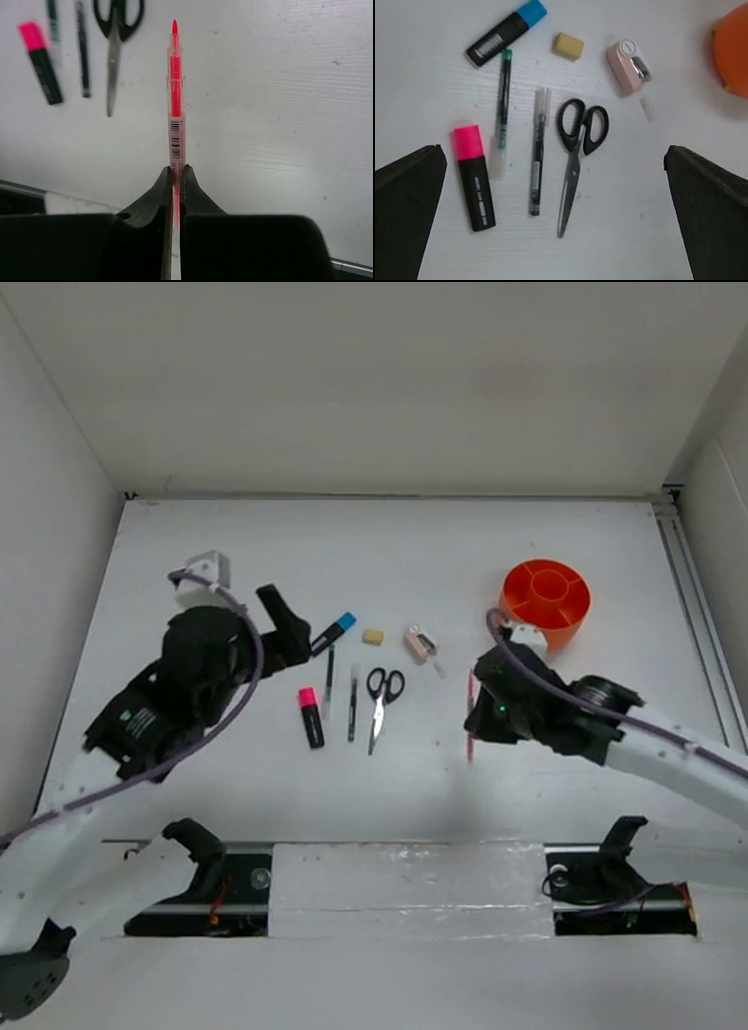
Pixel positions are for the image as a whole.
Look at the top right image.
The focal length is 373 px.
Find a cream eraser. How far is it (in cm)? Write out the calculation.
Location: (568, 47)
Edge pixels: (554, 40), (581, 52)
Size in the image = √((581 − 554)² + (52 − 40)²) = 30 px
Physical size ≈ 3.6 cm
Depth = focal length × physical size / size in the image = 373 × 3.6 / 30 = 44.8 cm
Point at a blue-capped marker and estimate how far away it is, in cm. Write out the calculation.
Location: (506, 33)
Edge pixels: (469, 61), (542, 4)
Size in the image = √((542 − 469)² + (61 − 4)²) = 93 px
Physical size ≈ 10.8 cm
Depth = focal length × physical size / size in the image = 373 × 10.8 / 93 = 43.3 cm
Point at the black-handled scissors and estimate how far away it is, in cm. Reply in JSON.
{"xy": [575, 154], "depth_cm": 42.8}
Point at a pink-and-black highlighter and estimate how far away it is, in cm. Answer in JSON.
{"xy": [474, 176], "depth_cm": 36.7}
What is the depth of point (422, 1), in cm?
39.0
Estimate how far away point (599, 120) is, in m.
0.453
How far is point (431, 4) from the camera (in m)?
0.393
